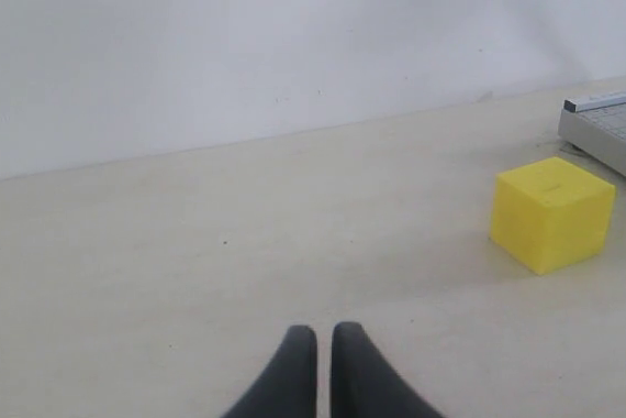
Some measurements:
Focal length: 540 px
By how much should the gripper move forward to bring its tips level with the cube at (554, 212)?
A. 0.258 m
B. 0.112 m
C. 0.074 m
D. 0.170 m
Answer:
A
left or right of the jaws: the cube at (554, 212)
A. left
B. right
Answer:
B
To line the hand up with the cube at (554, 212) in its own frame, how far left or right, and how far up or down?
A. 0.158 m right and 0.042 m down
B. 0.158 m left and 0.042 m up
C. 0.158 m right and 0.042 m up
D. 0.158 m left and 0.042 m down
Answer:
A
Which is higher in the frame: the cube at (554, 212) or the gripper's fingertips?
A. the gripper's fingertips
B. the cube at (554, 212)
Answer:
B
